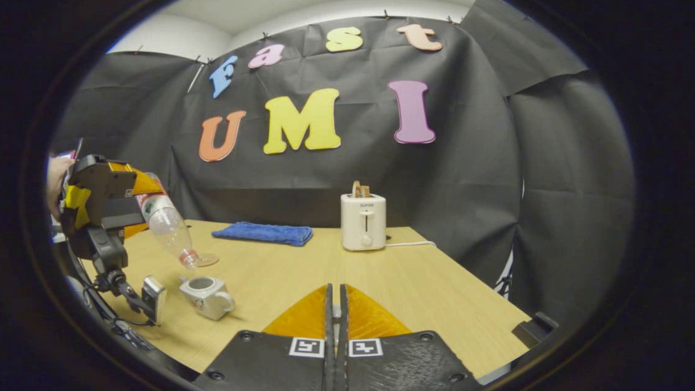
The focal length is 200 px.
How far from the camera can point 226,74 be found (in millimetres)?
848

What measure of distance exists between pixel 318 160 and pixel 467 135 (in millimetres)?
598

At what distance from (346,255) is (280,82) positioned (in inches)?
36.70

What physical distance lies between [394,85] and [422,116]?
185 millimetres

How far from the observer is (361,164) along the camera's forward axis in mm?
730

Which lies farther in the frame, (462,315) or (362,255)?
(362,255)

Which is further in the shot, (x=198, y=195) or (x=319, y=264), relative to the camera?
(x=198, y=195)

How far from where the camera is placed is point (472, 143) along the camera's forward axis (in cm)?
60.5

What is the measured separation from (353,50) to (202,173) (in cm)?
105.6

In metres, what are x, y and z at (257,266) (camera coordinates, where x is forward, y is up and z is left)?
(0.398, -0.189, 0.209)

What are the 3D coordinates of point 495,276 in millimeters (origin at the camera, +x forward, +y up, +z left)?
(579, -379, -624)

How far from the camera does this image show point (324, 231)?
74.7cm

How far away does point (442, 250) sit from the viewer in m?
0.69

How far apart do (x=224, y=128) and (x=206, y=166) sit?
0.25 m

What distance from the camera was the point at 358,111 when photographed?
71.8 centimetres

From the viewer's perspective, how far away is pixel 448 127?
0.63m

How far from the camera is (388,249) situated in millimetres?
538

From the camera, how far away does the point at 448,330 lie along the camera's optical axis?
0.17 m

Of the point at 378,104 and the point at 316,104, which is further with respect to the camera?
the point at 316,104

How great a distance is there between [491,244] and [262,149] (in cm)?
106.8

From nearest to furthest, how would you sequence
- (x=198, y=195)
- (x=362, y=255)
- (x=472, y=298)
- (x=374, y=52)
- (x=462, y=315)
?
(x=462, y=315) → (x=472, y=298) → (x=362, y=255) → (x=374, y=52) → (x=198, y=195)

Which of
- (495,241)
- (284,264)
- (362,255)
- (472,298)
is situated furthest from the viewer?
(495,241)

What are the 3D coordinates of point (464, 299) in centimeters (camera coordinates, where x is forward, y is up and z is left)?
(23.6, -19.0, -19.4)
